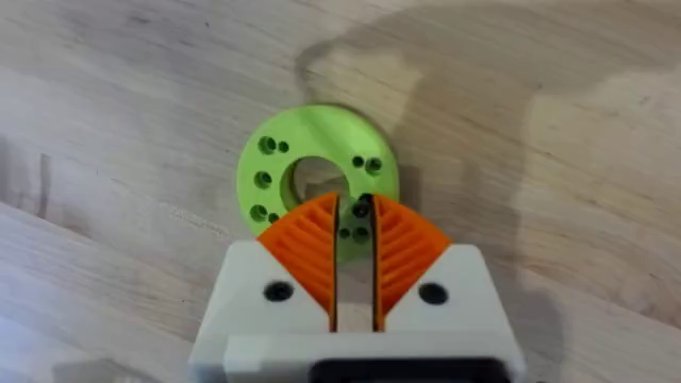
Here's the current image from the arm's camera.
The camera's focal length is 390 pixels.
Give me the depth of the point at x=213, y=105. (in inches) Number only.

8.8

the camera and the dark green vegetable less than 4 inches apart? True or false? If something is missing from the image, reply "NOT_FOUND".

NOT_FOUND

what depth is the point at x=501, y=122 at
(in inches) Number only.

7.9

